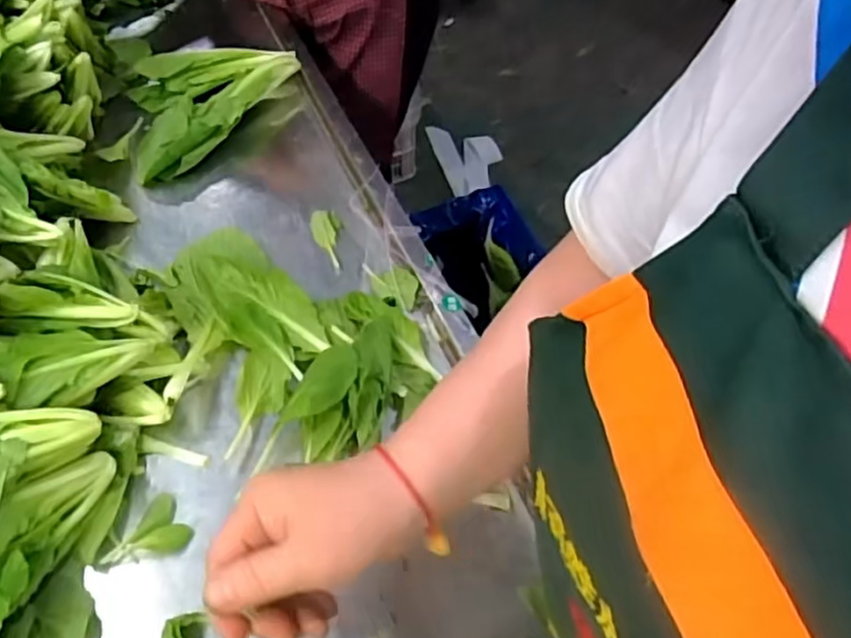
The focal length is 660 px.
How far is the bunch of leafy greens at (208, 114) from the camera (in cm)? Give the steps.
Opposite edges: (131, 72), (300, 70)
True size ≈ 18.8 cm
Size in pixels = √((300 - 131)² + (72 - 70)²) = 169 px
Distance = focal length × true size / size in pixels = 660 × 18.8 / 169 = 73.4 cm
